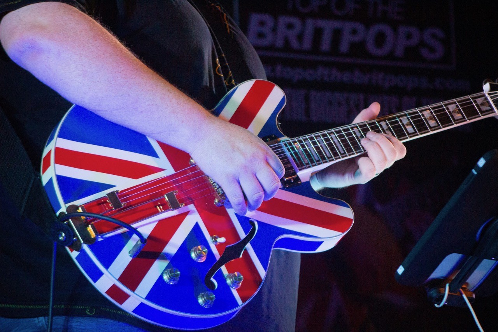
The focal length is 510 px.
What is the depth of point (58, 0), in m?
0.666
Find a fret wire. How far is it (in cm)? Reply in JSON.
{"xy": [314, 149], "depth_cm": 89.3}
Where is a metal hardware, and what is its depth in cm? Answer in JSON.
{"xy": [80, 229], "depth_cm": 67.7}
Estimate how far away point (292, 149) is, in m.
0.880
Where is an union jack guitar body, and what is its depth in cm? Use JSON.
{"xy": [181, 214], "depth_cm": 75.6}
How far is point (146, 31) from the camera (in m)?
0.866
